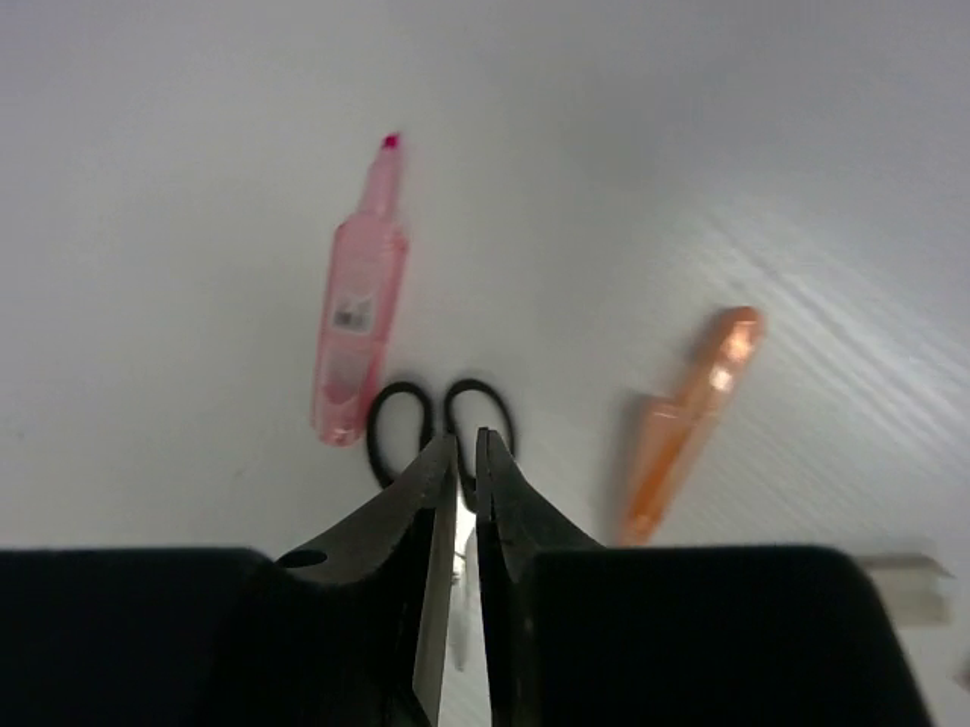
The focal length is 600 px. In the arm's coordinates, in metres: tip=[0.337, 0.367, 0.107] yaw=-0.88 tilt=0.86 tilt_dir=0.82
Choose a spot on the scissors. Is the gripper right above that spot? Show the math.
Scissors: at (453, 397)
Spot straight below the gripper: (505, 413)
Offset right in the image ≈ -0.020 m
Offset up in the image ≈ 0.006 m
Image right, in the arm's axes = (cos(yaw), sin(yaw)) = (cos(-0.88), sin(-0.88)) = (0.637, -0.771)
Image up, in the arm's axes = (-sin(yaw), cos(yaw)) = (0.771, 0.637)
Move = offset right × image right + offset up × image up = -0.020 × (0.637, -0.771) + 0.006 × (0.771, 0.637) = (-0.008, 0.019) m
Target = tip + move = (0.337, 0.367) + (-0.008, 0.019) = (0.329, 0.386) m
Length of the move = √((-0.008)² + 0.019²) = 0.021 m
Lined up (within 0.02 m)? 0.021 ≥ 0.02, so no
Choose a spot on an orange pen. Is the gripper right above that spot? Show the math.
Orange pen: at (690, 417)
Spot straight below the gripper: (505, 413)
Offset right in the image ≈ 0.065 m
Offset up in the image ≈ 0.000 m
Image right, in the arm's axes = (cos(yaw), sin(yaw)) = (cos(-0.88), sin(-0.88)) = (0.637, -0.771)
Image up, in the arm's axes = (-sin(yaw), cos(yaw)) = (0.771, 0.637)
Move = offset right × image right + offset up × image up = 0.065 × (0.637, -0.771) + 0.000 × (0.771, 0.637) = (0.041, -0.050) m
Target = tip + move = (0.337, 0.367) + (0.041, -0.050) = (0.378, 0.317) m
Length of the move = √(0.041² + (-0.050)²) = 0.065 m
Lined up (within 0.02 m)? 0.065 ≥ 0.02, so no
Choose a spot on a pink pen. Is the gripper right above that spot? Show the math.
Pink pen: at (359, 311)
Spot straight below the gripper: (505, 413)
Offset right in the image ≈ -0.053 m
Offset up in the image ≈ 0.038 m
Image right, in the arm's axes = (cos(yaw), sin(yaw)) = (cos(-0.88), sin(-0.88)) = (0.637, -0.771)
Image up, in the arm's axes = (-sin(yaw), cos(yaw)) = (0.771, 0.637)
Move = offset right × image right + offset up × image up = -0.053 × (0.637, -0.771) + 0.038 × (0.771, 0.637) = (-0.004, 0.065) m
Target = tip + move = (0.337, 0.367) + (-0.004, 0.065) = (0.333, 0.432) m
Length of the move = √((-0.004)² + 0.065²) = 0.065 m
Lined up (within 0.02 m)? 0.065 ≥ 0.02, so no
